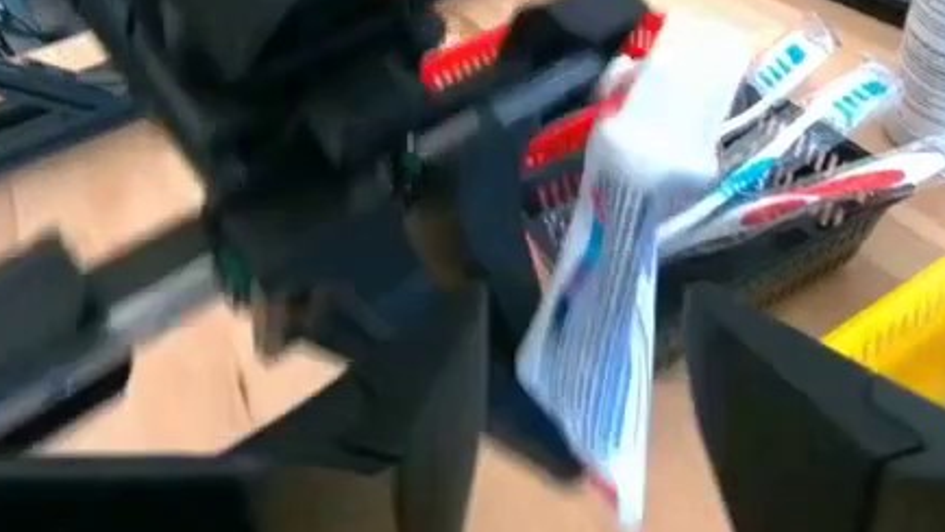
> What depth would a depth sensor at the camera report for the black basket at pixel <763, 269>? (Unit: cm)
28.8
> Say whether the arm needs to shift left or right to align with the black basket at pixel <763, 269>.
right
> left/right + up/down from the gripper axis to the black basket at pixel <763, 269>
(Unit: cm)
8.6 to the right, 7.4 down
